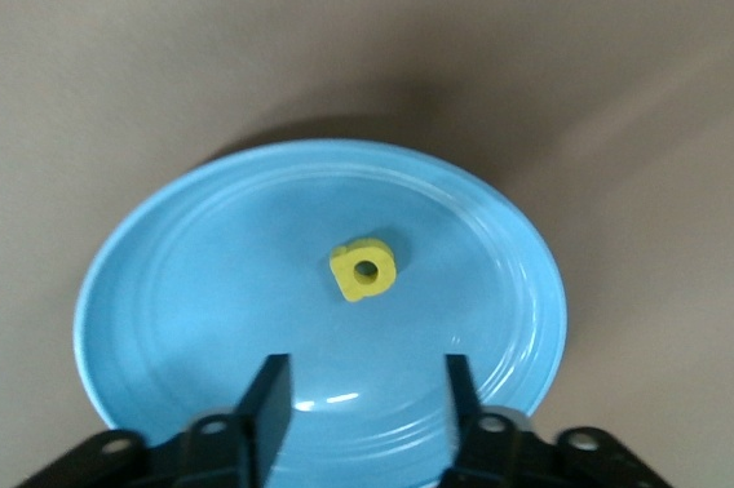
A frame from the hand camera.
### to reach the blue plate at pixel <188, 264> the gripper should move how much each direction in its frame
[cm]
left: 7.2 cm; up: 3.1 cm; forward: 3.3 cm

